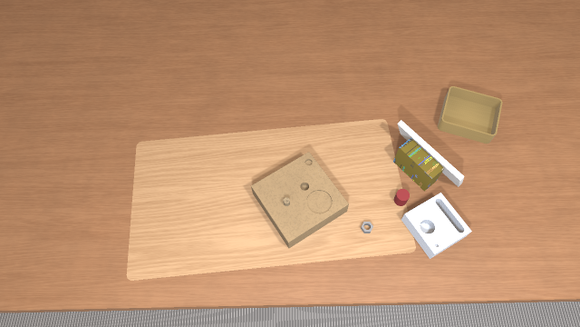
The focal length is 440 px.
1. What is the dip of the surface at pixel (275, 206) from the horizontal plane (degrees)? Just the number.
0
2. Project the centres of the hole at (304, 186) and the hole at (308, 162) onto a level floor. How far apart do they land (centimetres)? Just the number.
5.1
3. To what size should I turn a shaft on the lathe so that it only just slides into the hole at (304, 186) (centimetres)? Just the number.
1.7
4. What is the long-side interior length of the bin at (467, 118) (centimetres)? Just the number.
10.3
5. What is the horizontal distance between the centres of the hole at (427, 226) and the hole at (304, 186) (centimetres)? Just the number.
23.1
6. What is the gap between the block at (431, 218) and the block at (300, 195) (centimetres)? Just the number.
10.2
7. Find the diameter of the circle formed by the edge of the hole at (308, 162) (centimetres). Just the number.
1.4
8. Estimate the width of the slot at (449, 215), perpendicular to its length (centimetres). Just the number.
1.3
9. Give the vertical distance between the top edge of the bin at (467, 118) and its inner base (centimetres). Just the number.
2.9
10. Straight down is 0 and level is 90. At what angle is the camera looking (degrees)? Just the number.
27
